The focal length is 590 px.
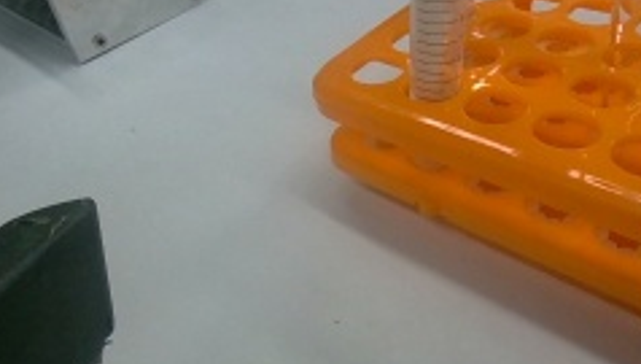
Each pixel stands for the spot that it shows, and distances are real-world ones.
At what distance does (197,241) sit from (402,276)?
7.9 centimetres

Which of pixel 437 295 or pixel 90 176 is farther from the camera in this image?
pixel 90 176

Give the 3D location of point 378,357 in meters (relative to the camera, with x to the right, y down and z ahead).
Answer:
(0.017, 0.052, 0.171)

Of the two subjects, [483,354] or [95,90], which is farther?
[95,90]

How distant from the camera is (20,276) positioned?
68 millimetres

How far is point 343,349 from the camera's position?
175mm

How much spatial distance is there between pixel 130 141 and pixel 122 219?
5.6 centimetres

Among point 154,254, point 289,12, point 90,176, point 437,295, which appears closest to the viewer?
point 437,295

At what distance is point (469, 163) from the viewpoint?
0.559 ft

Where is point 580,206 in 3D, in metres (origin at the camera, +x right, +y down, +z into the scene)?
(0.068, 0.006, 0.151)

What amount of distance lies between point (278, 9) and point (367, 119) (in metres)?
0.198

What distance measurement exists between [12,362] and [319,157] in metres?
0.190

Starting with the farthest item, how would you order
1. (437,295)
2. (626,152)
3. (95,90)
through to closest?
(95,90) > (437,295) > (626,152)

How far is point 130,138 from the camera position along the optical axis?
28.2 centimetres

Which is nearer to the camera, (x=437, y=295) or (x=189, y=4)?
(x=437, y=295)

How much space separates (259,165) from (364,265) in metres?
0.075

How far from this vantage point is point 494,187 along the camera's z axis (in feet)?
0.597

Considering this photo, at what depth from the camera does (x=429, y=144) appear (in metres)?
0.178

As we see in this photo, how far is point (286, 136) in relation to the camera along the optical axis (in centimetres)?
26.5

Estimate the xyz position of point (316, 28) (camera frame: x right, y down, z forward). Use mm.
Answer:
(-2, -87, 340)

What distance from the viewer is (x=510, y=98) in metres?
0.178

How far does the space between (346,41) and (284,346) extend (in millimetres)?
193

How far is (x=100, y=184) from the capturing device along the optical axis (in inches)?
10.18
